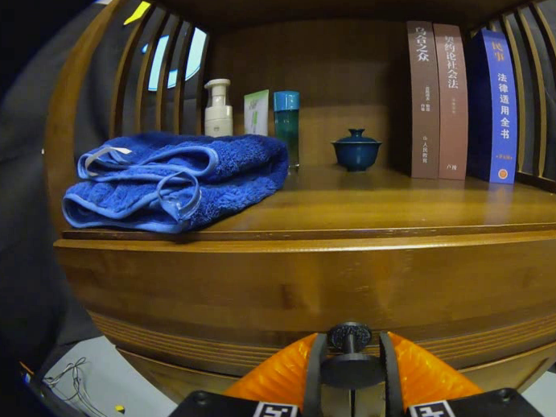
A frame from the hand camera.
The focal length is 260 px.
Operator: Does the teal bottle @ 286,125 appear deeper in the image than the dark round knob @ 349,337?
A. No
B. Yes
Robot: B.
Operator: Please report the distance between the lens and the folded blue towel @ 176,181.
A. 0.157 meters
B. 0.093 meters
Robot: A.
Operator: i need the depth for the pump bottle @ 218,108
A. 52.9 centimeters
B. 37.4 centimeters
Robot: B.
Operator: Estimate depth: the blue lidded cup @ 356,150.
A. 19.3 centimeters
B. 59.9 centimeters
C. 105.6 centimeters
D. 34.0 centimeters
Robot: D.
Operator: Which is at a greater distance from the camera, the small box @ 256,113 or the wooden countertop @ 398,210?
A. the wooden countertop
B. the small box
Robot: B.
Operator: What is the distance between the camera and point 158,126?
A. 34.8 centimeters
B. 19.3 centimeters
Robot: A.
